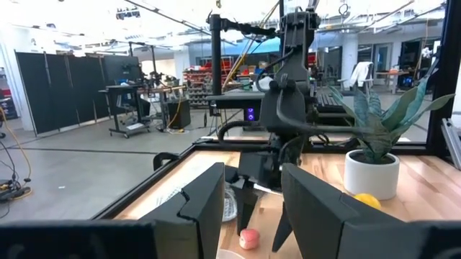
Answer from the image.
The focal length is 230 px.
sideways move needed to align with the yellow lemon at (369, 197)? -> Right 22.9 cm
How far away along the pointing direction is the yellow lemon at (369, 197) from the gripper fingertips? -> 24.7 cm
